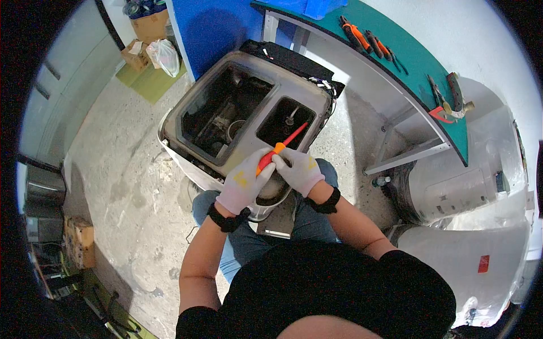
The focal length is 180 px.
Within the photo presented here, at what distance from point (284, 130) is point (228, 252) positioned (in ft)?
1.320

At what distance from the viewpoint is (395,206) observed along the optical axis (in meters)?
1.031

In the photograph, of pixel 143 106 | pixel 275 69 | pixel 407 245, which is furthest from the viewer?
pixel 143 106

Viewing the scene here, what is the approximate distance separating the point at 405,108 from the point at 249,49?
4.608 feet

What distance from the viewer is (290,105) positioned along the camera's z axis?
47.3cm

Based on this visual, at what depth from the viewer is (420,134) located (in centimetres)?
126.0

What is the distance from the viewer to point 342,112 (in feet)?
3.825

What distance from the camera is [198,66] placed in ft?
1.400

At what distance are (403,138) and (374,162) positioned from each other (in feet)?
1.481

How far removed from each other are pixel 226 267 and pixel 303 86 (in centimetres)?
59.8

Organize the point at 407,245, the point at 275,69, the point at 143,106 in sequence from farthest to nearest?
the point at 143,106
the point at 407,245
the point at 275,69

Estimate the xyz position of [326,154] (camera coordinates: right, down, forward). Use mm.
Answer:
(274, -158, 1102)

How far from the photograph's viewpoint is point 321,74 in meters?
0.494

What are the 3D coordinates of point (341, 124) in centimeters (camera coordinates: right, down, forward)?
(41.2, -38.8, 116.5)

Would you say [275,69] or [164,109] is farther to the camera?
[164,109]

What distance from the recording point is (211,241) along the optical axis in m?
0.303

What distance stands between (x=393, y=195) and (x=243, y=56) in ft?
3.870

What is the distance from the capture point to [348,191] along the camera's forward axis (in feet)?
3.554

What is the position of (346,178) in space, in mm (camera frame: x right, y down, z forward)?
(408, 2, 1102)

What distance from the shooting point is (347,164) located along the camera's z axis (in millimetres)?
1123

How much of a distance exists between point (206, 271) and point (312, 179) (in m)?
0.284

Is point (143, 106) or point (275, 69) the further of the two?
point (143, 106)

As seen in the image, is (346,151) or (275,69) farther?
(346,151)
